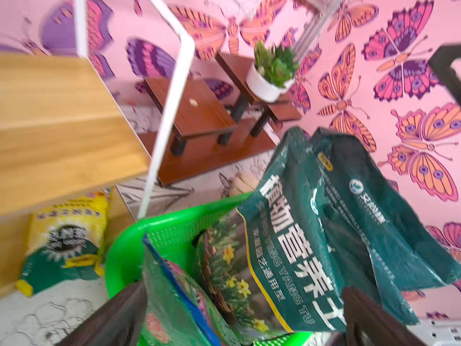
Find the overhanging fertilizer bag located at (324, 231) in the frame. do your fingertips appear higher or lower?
lower

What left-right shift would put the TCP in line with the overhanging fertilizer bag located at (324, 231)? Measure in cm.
right by 9.5 cm

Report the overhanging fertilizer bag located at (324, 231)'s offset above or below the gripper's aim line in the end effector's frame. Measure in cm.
down by 7.5 cm

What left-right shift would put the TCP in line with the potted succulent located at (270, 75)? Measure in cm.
right by 5.0 cm

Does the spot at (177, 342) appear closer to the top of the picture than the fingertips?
no

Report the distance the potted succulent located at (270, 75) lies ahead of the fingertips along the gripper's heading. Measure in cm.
36.5 cm

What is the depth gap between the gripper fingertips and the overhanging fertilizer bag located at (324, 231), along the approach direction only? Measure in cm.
13.0 cm

